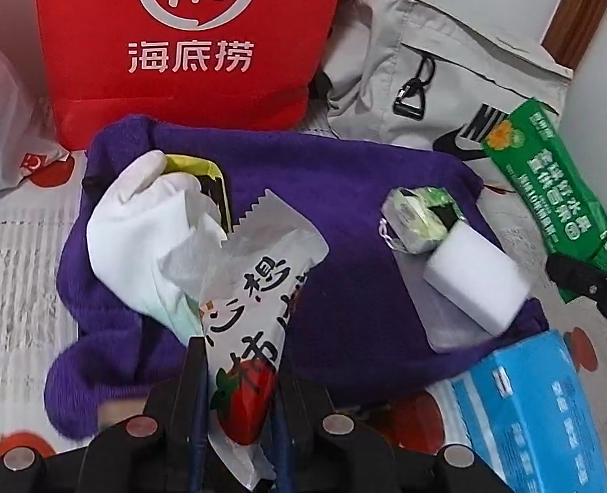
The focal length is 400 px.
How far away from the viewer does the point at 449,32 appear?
319 millimetres

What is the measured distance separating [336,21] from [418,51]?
0.08 m

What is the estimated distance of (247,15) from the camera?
0.846ft

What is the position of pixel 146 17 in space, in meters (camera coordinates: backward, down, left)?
(-0.230, -0.162, 0.103)

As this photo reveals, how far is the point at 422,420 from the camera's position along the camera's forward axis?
25.0 cm

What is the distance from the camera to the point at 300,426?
76 mm

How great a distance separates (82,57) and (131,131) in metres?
0.07

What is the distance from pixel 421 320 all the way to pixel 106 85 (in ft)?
0.99

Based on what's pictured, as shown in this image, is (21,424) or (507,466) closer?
(21,424)

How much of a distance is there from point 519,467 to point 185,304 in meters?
0.24

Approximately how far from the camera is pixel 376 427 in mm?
237

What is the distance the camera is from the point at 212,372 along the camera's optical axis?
0.10m

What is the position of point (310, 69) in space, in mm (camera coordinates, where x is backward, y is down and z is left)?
(-322, -153, -11)

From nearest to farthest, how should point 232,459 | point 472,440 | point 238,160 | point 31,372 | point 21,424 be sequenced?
point 232,459, point 21,424, point 31,372, point 472,440, point 238,160

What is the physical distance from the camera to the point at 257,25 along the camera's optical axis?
26.7 cm

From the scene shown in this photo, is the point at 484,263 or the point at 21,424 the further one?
the point at 484,263

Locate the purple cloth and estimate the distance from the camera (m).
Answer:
(325, 201), 0.339 m

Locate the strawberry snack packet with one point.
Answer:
(260, 304)

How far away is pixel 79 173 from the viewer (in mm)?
285
